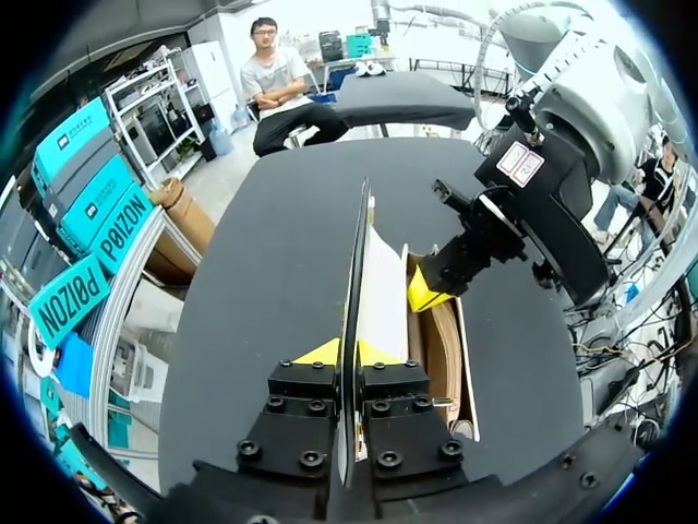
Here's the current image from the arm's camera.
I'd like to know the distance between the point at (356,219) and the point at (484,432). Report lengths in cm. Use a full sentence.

distance from the point at (356,219) to the point at (484,432) is roughly 41.6 cm

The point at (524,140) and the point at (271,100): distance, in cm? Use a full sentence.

Between the point at (524,140) and the point at (271,100), the distance is 167.1 cm.

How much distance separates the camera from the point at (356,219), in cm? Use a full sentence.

From the lens, the point at (356,219) is about 43.8 cm away.

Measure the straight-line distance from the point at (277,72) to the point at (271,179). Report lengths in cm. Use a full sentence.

A straight line from the point at (277,72) to the point at (271,179) would be 125.8 cm long.

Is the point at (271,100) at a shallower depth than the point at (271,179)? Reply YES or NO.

NO

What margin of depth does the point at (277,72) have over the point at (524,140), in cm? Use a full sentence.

The front-to-back separation from the point at (524,140) back to the point at (277,72) is 106.1 cm.

